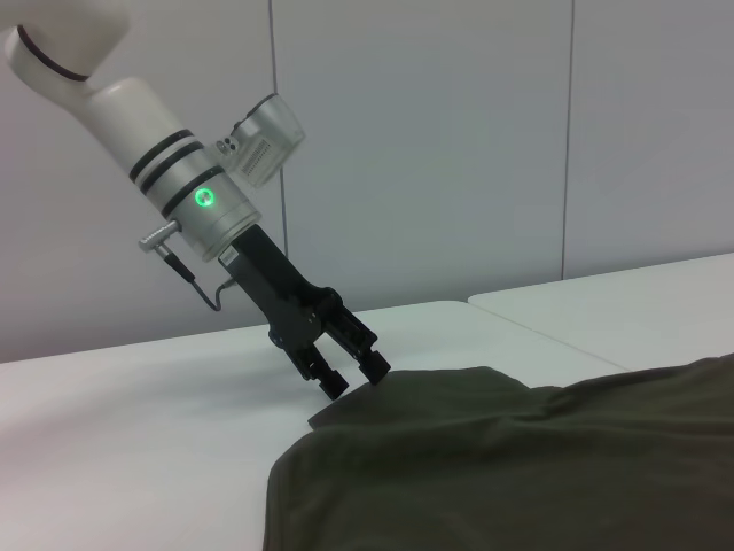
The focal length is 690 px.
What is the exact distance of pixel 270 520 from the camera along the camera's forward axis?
413 millimetres

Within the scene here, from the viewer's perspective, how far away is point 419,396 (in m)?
0.58

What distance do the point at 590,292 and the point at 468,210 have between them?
7.54 inches

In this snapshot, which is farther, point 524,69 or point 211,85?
point 524,69

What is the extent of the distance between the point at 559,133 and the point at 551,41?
0.12 m

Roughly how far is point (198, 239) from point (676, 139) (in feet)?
2.56

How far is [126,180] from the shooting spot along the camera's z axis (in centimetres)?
77.1

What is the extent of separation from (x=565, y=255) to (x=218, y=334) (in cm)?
51.4

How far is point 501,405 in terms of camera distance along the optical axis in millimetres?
559

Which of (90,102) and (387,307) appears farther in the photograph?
(387,307)

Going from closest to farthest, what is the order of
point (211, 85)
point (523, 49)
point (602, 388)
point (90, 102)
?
point (90, 102) < point (602, 388) < point (211, 85) < point (523, 49)

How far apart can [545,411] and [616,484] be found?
11.1cm

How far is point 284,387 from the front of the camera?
0.62 meters

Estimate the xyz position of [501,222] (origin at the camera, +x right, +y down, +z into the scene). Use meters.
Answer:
(0.176, -0.075, 0.955)

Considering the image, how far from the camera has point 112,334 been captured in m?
0.80

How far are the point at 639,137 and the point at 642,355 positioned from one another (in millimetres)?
442

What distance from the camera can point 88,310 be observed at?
0.79 m

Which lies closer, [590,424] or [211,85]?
[590,424]

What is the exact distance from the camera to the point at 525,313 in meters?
0.82

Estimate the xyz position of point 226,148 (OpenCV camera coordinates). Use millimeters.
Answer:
(-117, -101, 551)

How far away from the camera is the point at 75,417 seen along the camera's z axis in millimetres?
575

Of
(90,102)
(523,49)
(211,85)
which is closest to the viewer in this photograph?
(90,102)

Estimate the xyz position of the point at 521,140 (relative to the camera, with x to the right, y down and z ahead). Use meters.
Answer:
(0.197, -0.183, 0.935)
